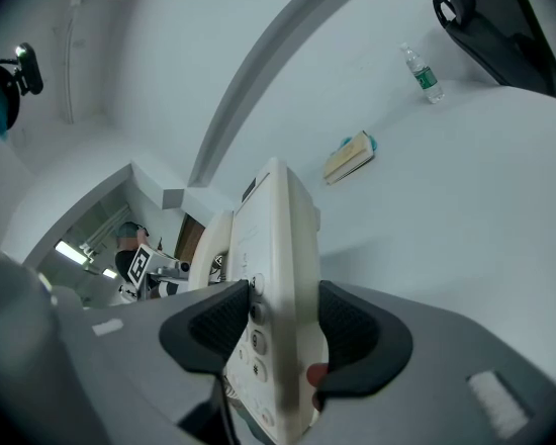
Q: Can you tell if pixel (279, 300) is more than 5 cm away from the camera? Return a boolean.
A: True
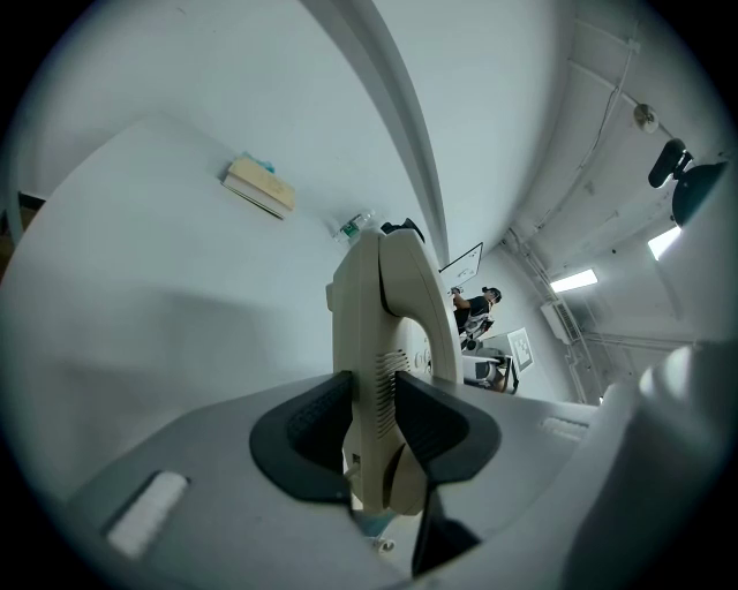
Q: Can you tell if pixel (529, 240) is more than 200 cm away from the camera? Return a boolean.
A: True
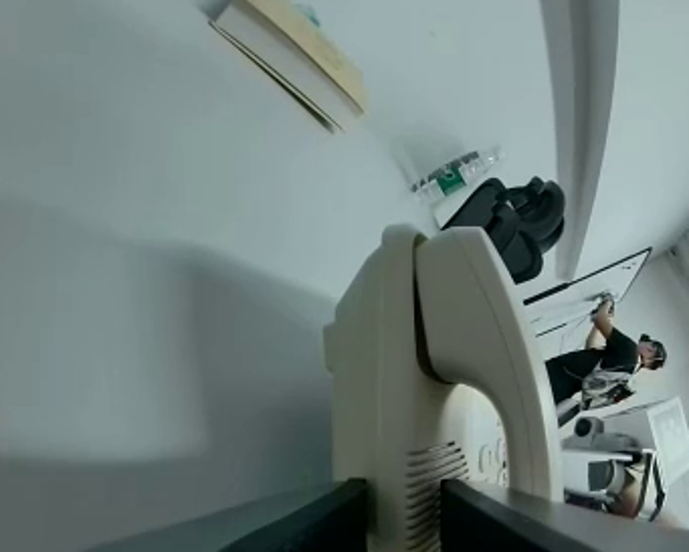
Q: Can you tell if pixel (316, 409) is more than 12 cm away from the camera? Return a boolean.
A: True
